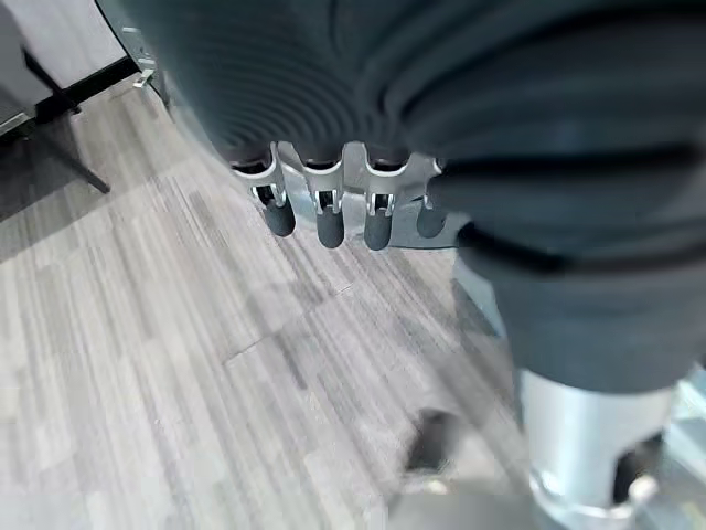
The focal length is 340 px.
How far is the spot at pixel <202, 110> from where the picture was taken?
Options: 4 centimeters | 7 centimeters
7 centimeters
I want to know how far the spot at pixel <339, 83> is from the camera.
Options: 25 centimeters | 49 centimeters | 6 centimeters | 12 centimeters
6 centimeters
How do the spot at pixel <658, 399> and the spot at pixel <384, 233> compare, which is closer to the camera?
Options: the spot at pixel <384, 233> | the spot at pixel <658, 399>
the spot at pixel <658, 399>
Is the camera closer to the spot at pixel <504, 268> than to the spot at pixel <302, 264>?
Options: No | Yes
Yes
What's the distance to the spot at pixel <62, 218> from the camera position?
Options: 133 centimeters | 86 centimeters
86 centimeters
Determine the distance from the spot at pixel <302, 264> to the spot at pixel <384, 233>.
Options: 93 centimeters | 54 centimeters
54 centimeters
